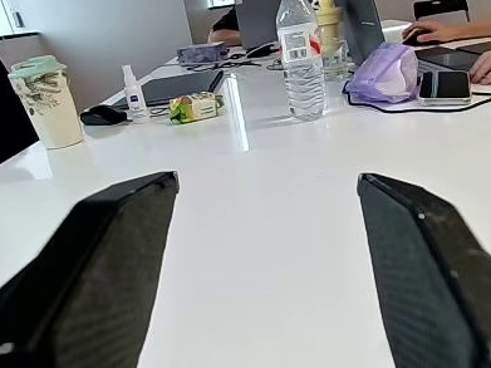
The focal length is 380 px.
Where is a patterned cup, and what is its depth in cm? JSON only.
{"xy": [48, 103], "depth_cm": 63.9}
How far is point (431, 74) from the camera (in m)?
0.665
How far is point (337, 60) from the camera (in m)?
0.901
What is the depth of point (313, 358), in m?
0.226
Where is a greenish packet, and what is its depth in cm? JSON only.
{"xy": [197, 108], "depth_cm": 72.7}
